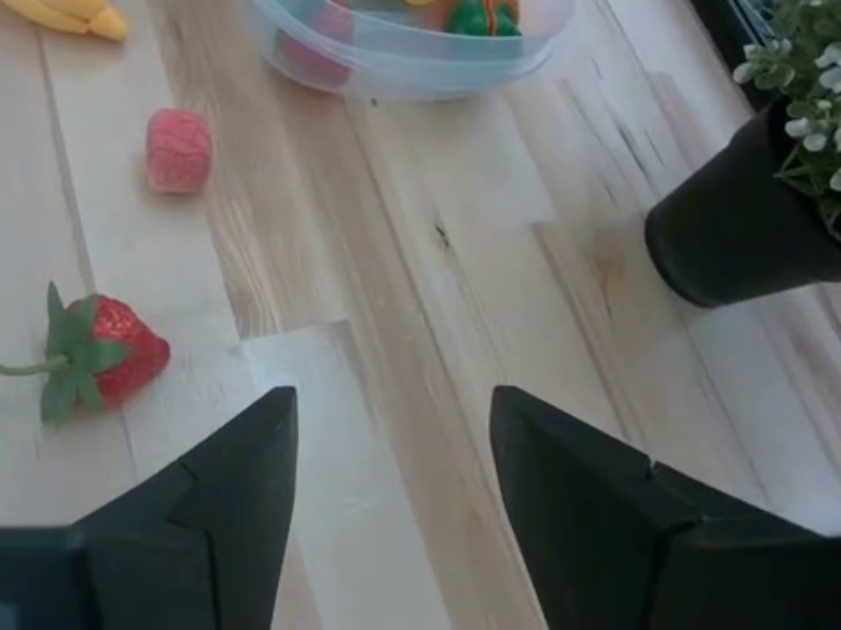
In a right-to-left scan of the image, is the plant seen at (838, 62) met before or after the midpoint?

Before.

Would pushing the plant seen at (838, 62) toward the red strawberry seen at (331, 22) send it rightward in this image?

No.

